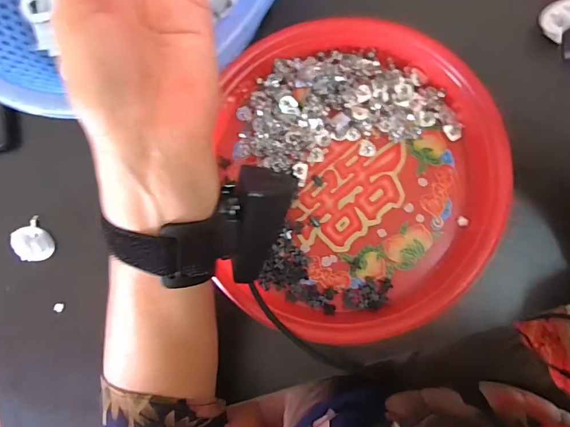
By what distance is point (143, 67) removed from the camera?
190 mm

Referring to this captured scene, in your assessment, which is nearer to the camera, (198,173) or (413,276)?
(198,173)

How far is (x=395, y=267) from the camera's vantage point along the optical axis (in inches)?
13.11

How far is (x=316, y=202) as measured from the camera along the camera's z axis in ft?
1.122

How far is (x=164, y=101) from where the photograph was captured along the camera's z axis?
0.608ft

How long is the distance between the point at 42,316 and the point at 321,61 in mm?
324

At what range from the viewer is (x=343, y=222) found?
0.340 m

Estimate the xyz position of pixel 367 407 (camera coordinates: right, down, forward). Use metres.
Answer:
(0.090, 0.212, 0.456)

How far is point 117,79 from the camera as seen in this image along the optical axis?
0.177 meters

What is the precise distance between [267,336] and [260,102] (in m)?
0.205

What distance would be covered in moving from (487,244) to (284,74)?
205mm

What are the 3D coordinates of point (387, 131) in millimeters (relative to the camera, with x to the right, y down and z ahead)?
(81, -65, 339)

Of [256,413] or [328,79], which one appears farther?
[256,413]

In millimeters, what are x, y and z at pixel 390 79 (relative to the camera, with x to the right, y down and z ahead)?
(84, -107, 342)

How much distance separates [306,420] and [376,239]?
0.269 m

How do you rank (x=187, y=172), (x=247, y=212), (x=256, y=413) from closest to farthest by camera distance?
(x=187, y=172), (x=247, y=212), (x=256, y=413)

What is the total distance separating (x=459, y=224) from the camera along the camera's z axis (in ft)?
1.080

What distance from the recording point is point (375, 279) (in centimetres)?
33.4

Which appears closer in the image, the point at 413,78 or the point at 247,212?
the point at 247,212

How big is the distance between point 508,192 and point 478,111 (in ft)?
0.209

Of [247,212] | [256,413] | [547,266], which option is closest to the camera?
[247,212]

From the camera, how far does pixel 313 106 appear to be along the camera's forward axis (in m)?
0.342
